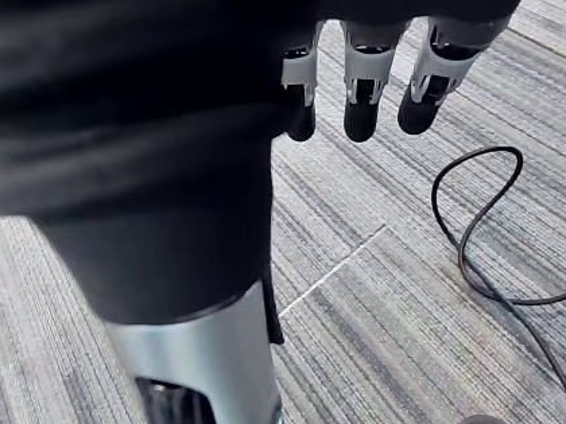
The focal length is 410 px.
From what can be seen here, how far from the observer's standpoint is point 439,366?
39.2 centimetres

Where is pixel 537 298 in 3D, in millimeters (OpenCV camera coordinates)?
(255, 86, 395)

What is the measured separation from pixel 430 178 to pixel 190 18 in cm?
49.1

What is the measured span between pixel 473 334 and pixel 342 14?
1.323 ft

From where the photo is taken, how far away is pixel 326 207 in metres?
0.527

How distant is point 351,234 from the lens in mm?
496

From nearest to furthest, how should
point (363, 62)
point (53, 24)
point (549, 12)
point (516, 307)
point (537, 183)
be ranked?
1. point (53, 24)
2. point (363, 62)
3. point (516, 307)
4. point (537, 183)
5. point (549, 12)

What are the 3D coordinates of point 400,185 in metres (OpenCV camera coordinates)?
(0.149, -0.034, 0.509)

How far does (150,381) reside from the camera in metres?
0.060

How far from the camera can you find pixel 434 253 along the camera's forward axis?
45.0 cm

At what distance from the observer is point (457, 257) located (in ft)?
1.439

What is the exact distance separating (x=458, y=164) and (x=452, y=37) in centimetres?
43.2

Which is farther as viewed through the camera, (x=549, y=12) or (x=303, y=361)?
(x=549, y=12)

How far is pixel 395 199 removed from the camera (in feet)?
1.642

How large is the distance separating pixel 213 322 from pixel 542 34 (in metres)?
0.655

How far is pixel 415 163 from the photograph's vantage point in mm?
517

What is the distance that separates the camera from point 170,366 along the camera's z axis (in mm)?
59

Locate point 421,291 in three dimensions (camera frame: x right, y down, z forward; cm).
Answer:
(15.1, 8.7, 43.5)

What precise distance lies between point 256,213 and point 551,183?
490 mm

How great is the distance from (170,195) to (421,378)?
1.341ft

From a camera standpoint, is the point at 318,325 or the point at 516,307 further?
the point at 318,325

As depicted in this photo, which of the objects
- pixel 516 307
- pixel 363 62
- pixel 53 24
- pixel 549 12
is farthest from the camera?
pixel 549 12

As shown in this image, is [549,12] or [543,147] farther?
[549,12]
